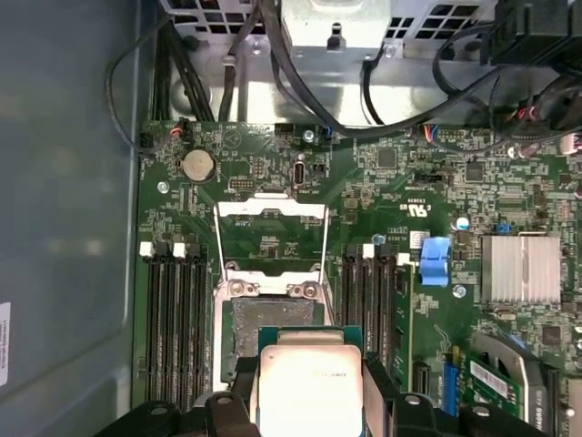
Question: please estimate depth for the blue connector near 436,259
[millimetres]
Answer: 230 millimetres

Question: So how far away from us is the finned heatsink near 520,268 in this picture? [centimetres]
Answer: 22 centimetres

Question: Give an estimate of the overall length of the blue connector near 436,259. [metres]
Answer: 0.03 metres

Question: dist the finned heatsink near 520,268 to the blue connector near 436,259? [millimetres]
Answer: 50 millimetres

